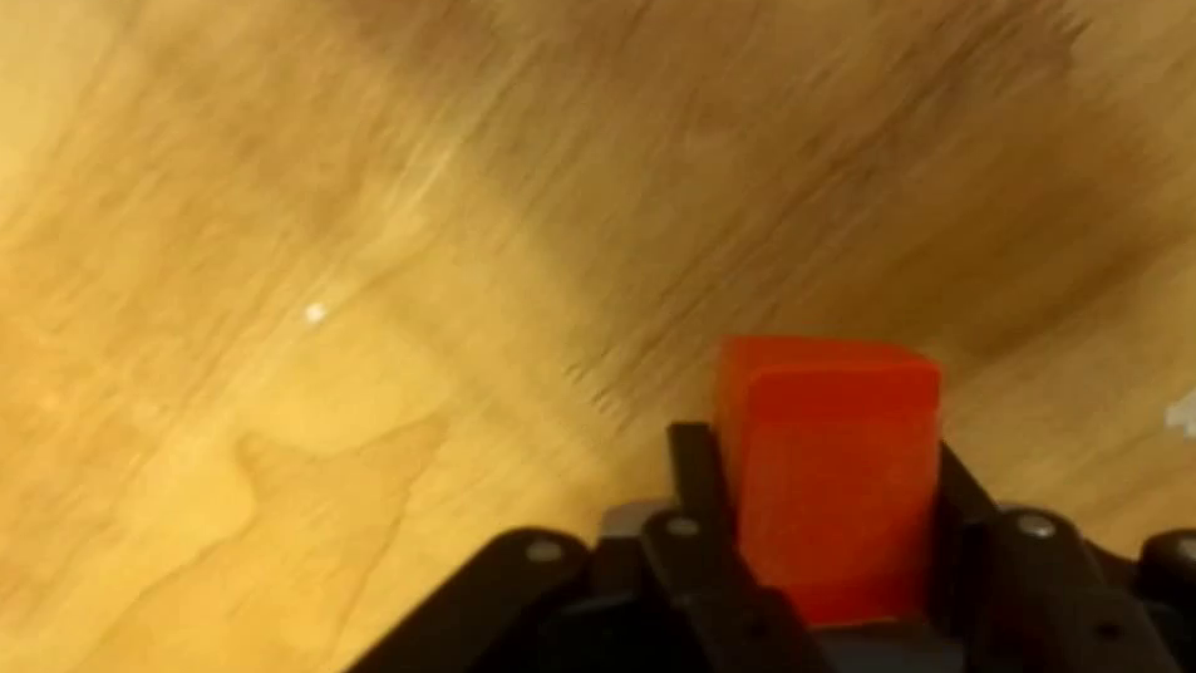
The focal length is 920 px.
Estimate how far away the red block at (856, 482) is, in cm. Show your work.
Real size ≈ 3.3 cm
Endpoints: (728, 482), (938, 482)
Size in pixels = 938 - 728 = 210 px
Distance = focal length * real size / size in pixels = 920 * 3.3 / 210 = 14.5 cm
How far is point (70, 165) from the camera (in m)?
0.229
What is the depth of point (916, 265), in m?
0.204
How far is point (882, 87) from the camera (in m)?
0.190
